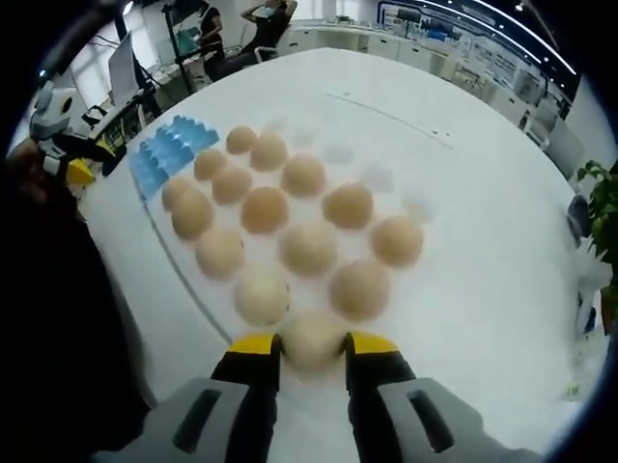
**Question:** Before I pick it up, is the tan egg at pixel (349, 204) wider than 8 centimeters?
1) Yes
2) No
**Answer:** 2)

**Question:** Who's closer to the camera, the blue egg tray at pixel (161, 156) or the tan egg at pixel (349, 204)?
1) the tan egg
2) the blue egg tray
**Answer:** 1)

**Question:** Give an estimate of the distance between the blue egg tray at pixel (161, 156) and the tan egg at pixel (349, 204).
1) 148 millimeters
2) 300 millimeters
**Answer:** 2)

